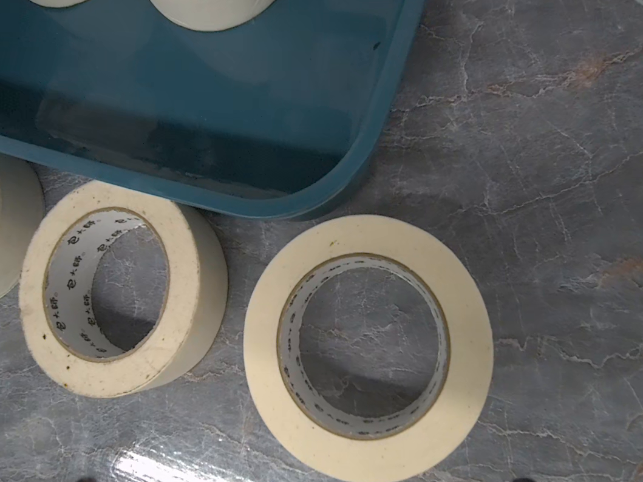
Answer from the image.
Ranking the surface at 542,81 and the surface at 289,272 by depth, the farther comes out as the surface at 542,81.
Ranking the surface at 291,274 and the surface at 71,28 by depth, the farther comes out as the surface at 71,28.
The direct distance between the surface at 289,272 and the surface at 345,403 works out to 8 centimeters.
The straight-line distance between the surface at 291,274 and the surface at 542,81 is 16 centimeters.
